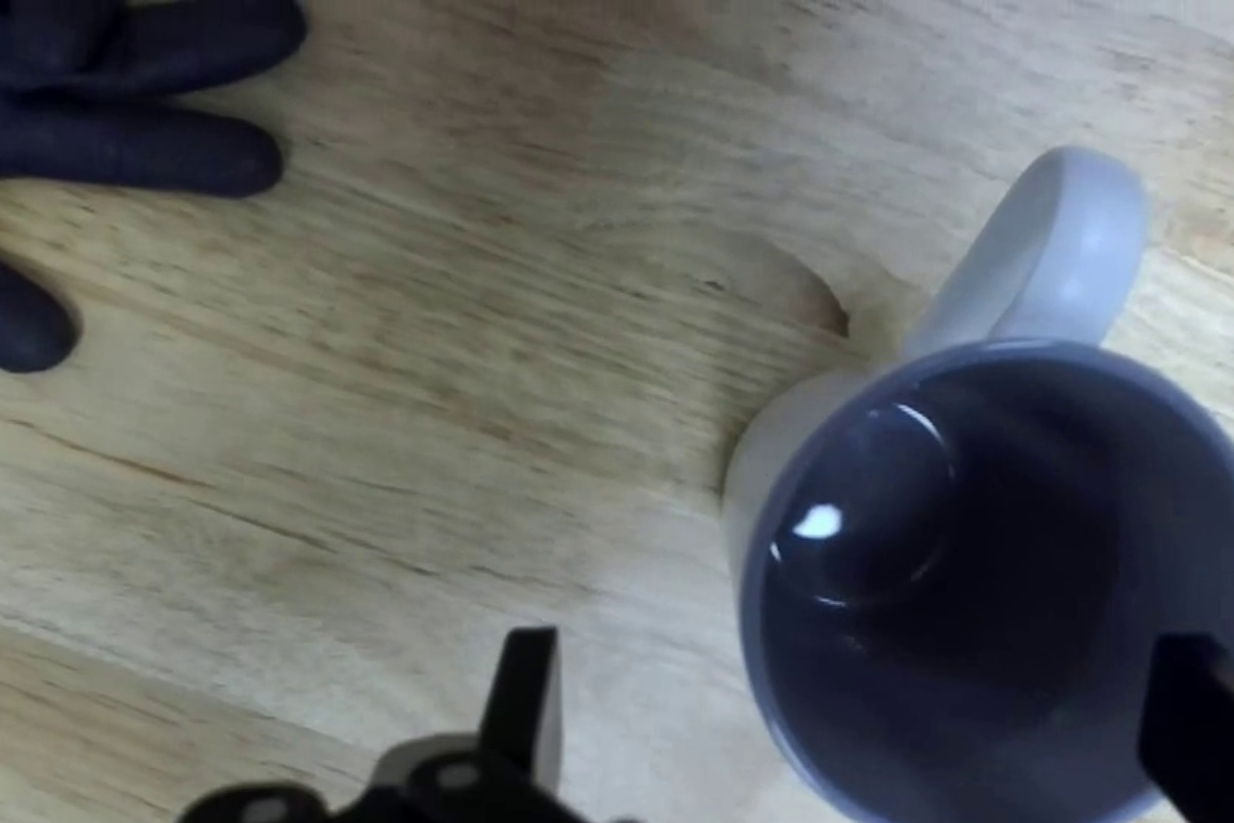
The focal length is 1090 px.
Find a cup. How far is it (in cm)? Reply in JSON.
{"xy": [996, 508], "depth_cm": 27.1}
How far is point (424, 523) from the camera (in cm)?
29.7
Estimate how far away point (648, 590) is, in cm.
30.1
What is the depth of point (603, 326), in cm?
28.8
